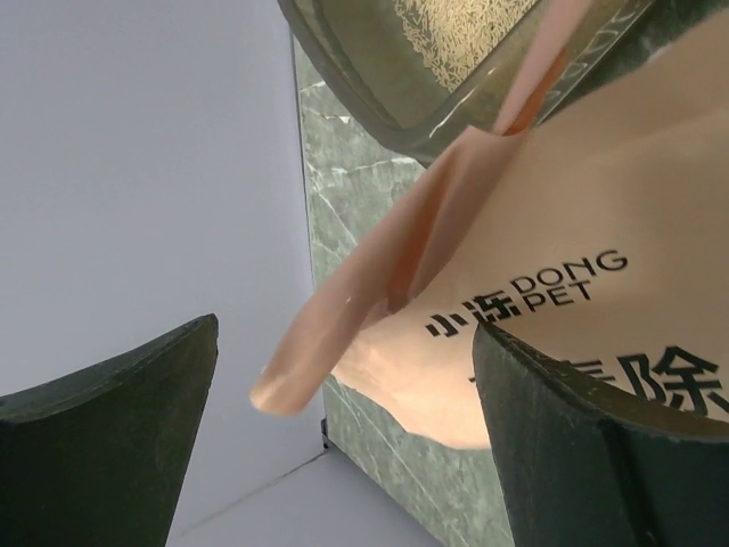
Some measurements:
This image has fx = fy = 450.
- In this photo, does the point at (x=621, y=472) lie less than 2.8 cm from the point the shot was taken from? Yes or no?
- No
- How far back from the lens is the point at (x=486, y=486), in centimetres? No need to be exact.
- 46 cm
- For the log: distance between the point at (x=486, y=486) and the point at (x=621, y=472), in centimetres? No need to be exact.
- 45 cm
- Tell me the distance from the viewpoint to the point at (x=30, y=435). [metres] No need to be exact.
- 0.07 m
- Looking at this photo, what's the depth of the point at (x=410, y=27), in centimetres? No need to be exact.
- 38 cm
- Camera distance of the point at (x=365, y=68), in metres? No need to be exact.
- 0.35 m
